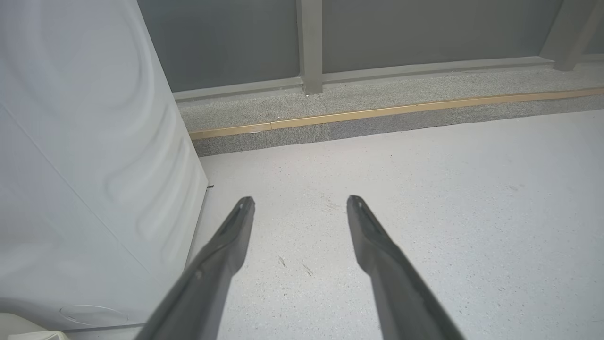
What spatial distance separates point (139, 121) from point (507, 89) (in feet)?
4.655

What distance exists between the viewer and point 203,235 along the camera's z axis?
66.0 cm

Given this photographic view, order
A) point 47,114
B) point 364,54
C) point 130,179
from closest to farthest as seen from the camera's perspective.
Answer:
point 47,114 < point 130,179 < point 364,54

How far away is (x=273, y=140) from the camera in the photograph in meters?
0.970

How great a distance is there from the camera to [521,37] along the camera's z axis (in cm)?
118.0

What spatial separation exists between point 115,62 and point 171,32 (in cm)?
67.0

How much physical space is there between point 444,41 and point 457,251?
1.070 m

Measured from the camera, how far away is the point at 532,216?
2.053 feet

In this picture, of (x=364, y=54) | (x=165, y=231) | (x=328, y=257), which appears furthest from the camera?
(x=364, y=54)

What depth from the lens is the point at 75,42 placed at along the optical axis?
0.313 metres

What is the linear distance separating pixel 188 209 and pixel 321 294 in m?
0.410

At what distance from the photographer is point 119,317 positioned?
421 millimetres

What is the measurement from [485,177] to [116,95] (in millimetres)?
1023

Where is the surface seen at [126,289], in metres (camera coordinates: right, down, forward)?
(-0.287, 0.196, 0.371)

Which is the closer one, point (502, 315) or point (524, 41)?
point (502, 315)

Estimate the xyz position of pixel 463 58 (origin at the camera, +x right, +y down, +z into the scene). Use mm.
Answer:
(870, -598, 1205)

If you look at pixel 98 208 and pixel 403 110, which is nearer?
pixel 98 208

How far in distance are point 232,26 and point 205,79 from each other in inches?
10.44

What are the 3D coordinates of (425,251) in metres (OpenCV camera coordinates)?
(0.314, 0.205, 0.577)

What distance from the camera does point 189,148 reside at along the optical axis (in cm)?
69.5

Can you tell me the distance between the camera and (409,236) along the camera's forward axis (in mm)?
613

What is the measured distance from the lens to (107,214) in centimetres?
35.2
